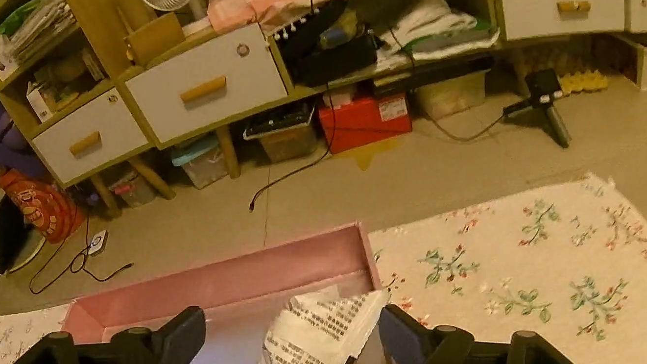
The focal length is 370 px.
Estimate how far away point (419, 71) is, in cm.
80.1
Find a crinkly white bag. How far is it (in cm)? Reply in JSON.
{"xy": [320, 349], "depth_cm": 17.0}
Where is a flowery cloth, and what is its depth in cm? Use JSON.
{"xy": [539, 276], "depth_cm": 20.3}
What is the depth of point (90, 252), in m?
1.051
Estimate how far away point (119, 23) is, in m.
0.802
